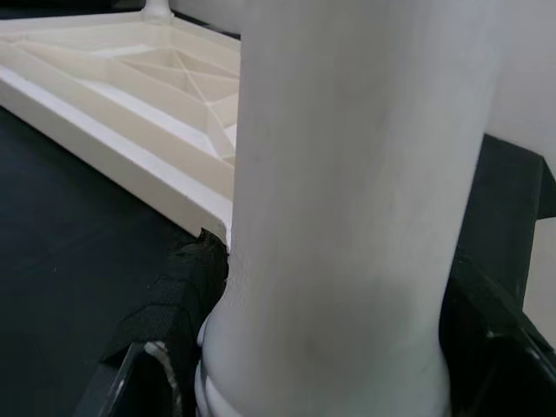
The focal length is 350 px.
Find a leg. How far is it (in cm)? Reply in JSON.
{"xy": [347, 218], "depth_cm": 5.5}
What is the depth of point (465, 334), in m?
0.063
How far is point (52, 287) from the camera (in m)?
0.204
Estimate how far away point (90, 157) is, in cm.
27.8
